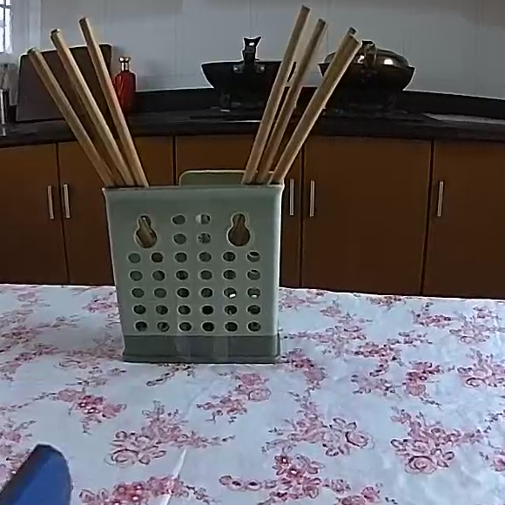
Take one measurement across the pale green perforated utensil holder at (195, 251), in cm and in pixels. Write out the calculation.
Actual size ~ 12.8 cm
Edge pixels: (113, 266), (279, 266)
Size in the image = 279 - 113 = 166 px
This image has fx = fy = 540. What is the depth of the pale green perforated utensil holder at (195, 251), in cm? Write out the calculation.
Distance = focal length * actual size / size in the image = 540 * 12.8 / 166 = 41.6 cm
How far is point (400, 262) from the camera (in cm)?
162.5
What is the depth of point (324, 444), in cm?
33.0
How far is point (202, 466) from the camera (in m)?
0.31
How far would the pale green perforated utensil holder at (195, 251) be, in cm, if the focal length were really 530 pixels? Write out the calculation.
Distance = focal length * actual size / size in the image = 530 * 12.8 / 166 = 40.9 cm
